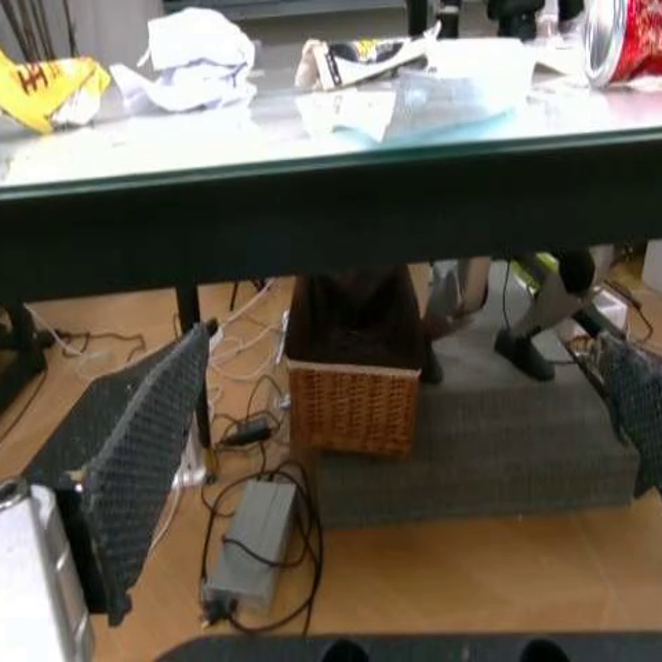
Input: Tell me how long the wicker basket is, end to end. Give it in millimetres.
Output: 287
